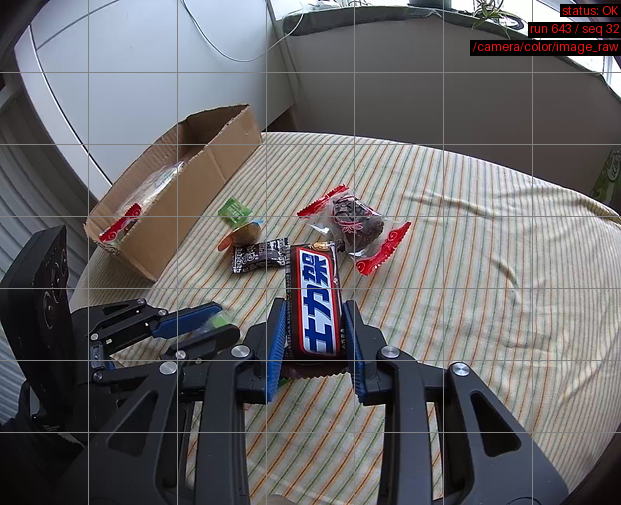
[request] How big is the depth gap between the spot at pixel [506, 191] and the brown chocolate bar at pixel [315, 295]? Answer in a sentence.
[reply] Behind the brown chocolate bar at pixel [315, 295], at a greater camera distance, sits the spot at pixel [506, 191], by 7.6 centimetres.
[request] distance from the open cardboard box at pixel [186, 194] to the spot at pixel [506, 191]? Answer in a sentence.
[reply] The vector from the open cardboard box at pixel [186, 194] to the spot at pixel [506, 191] has a length of 34.5 centimetres.
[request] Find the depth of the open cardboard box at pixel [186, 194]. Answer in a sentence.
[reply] The open cardboard box at pixel [186, 194] is at a depth of 22.6 centimetres.
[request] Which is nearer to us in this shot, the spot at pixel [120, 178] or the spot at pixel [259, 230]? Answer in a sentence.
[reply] For the spot at pixel [120, 178] versus the spot at pixel [259, 230], closer to the camera is the spot at pixel [259, 230].
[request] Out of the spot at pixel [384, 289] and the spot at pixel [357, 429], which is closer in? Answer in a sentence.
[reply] Comparing the spot at pixel [384, 289] with the spot at pixel [357, 429], the nearer to the camera is the spot at pixel [357, 429].
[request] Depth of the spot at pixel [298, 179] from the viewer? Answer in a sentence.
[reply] The estimated depth of the spot at pixel [298, 179] from the camera is 25.8 centimetres.
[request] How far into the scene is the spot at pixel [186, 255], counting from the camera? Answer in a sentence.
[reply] In camera coordinates, the spot at pixel [186, 255] has a depth of 22.7 centimetres.
